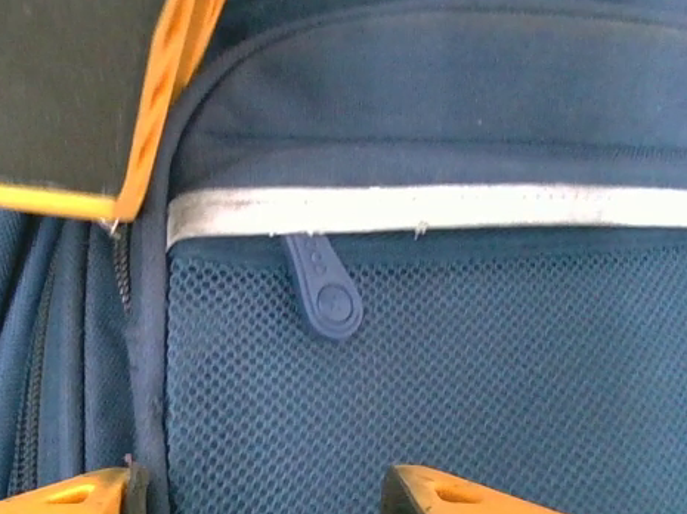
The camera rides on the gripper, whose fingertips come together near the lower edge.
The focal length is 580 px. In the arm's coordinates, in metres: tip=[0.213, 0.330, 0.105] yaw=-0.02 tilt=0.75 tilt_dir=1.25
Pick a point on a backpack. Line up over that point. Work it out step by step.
Backpack: pixel (432, 237)
Where the gripper would land: (251, 496)
Gap right in the picture ≈ 0.037 m
Gap up in the picture ≈ 0.051 m
Picture right, in the arm's axes = (cos(yaw), sin(yaw)) = (cos(-0.02), sin(-0.02)) = (1.000, -0.020)
Picture up, in the arm's axes = (-sin(yaw), cos(yaw)) = (0.020, 1.000)
Move = gap right * picture right + gap up * picture up = 0.037 * (1.000, -0.020) + 0.051 * (0.020, 1.000) = (0.038, 0.050) m
Goal = tip + move = (0.213, 0.330) + (0.038, 0.050) = (0.251, 0.380) m
Distance to move = sqrt(0.038^2 + 0.050^2) = 0.063 m
Lined up already (within 0.02 m)? 0.063 >= 0.02, so no
